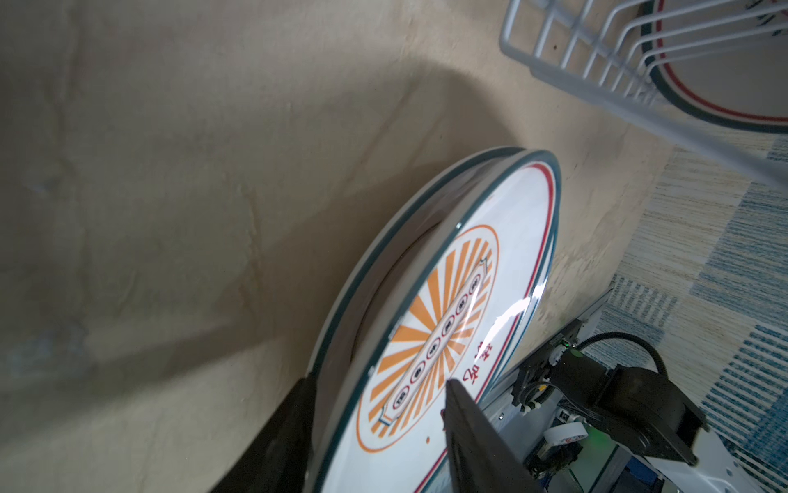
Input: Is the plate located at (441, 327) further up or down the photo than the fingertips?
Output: up
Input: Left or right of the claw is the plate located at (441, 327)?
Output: right
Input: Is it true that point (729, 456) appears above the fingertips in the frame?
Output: no
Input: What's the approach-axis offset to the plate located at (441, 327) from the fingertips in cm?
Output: 5.2 cm
